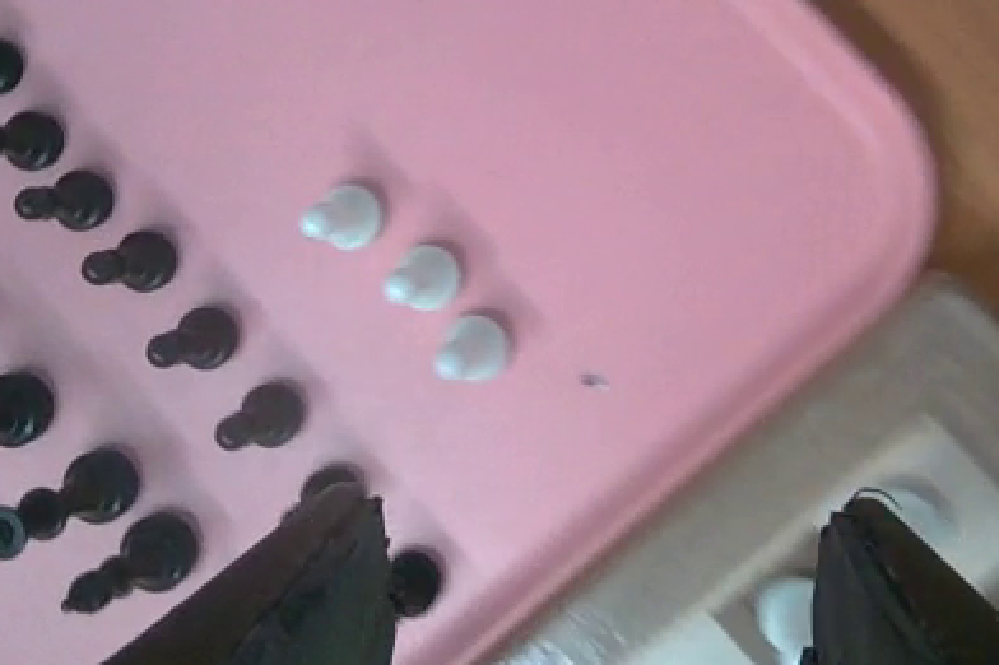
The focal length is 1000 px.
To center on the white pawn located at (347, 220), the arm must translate left.
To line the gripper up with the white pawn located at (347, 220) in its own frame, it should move 2.5 inches to the left and 1.4 inches down.
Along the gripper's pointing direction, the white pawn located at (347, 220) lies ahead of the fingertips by 5.4 inches.
